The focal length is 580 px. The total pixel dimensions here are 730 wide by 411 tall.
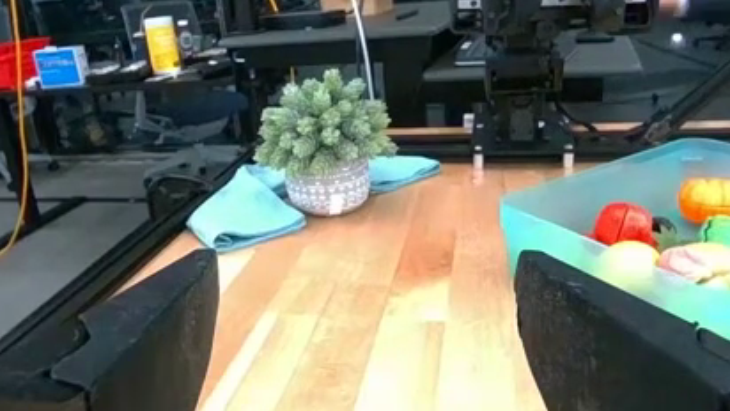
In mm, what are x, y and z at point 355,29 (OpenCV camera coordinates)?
(-20, -339, 1089)

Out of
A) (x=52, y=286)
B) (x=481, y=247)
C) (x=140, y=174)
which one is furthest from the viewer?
(x=140, y=174)

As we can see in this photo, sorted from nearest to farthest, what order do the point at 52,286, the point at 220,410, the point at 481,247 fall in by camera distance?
the point at 220,410 → the point at 481,247 → the point at 52,286

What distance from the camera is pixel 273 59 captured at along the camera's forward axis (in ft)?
3.716

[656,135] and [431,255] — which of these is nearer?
[431,255]

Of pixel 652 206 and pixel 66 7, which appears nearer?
pixel 652 206

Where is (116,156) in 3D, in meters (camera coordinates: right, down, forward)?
(-1.708, -0.334, 3.793)

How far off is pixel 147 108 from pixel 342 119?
2.899m

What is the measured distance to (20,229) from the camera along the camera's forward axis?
271.5 cm

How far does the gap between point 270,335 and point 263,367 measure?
0.037 m

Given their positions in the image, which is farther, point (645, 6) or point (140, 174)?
point (140, 174)

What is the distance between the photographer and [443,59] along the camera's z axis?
1074mm

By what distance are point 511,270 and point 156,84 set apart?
1793mm

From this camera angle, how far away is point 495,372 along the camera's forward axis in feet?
1.233

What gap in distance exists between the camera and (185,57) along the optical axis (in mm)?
2223

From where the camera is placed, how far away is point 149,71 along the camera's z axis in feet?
6.950

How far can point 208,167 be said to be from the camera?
3237 millimetres

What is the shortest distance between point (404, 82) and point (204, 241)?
60.9 cm

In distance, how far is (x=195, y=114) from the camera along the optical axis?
3193mm

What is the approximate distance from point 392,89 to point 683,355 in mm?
1035

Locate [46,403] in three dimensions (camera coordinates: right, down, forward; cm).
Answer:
(-2.8, 1.7, 4.9)

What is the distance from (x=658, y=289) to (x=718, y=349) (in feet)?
0.994

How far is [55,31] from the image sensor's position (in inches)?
142.61
